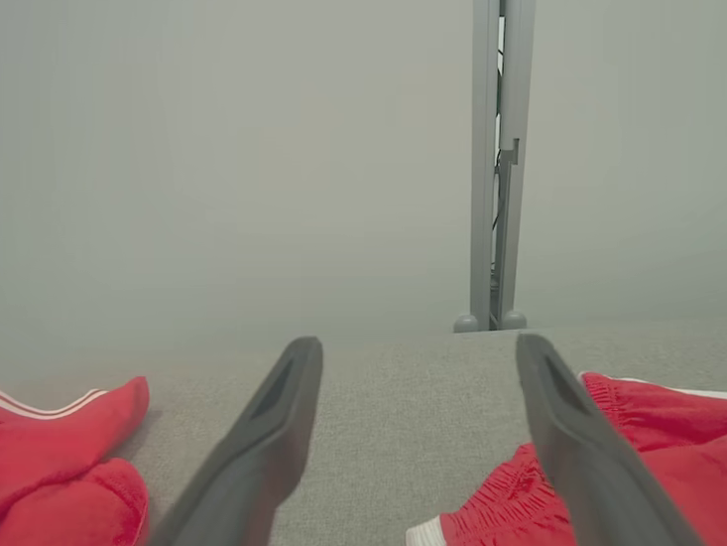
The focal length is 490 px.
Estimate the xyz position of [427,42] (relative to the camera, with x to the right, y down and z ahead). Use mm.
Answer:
(80, -283, 613)

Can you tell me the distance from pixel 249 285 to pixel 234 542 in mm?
702

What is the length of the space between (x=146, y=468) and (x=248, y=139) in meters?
0.460

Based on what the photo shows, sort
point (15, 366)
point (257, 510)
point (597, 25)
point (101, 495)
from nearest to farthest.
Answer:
point (257, 510), point (101, 495), point (597, 25), point (15, 366)

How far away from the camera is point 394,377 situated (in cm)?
39.2

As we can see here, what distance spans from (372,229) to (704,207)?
487 mm

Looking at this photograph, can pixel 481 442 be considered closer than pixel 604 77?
Yes

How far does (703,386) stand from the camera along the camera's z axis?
0.330 m

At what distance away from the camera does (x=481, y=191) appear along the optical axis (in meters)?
0.679

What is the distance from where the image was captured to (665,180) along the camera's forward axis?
65.2 cm

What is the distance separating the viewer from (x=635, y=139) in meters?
0.638

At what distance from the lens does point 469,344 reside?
0.436m

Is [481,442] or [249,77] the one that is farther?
[249,77]

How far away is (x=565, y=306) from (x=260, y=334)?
0.483m

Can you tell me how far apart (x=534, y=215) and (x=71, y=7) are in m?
0.632

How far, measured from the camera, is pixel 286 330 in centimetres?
76.8

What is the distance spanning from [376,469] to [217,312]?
53.0 cm

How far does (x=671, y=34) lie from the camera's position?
0.587 m

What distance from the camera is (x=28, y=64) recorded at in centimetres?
65.4

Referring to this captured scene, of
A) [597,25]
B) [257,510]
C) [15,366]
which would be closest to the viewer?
[257,510]

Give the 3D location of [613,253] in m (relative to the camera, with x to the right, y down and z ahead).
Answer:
(0.378, -0.031, 0.699)

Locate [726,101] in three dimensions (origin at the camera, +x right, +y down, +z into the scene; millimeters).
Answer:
(485, -233, 606)
